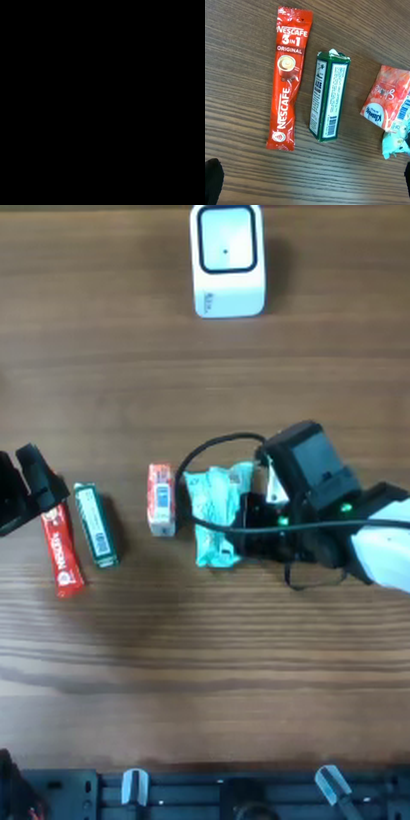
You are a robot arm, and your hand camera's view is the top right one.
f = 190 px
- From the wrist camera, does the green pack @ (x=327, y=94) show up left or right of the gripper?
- right
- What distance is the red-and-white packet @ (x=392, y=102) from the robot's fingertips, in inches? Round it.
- My estimate: 6 in.
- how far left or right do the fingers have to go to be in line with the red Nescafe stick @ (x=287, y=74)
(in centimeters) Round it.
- 3 cm left.
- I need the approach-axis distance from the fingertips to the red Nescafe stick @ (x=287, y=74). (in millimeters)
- Estimated 115 mm.
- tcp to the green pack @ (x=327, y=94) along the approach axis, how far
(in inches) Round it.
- Approx. 4 in.
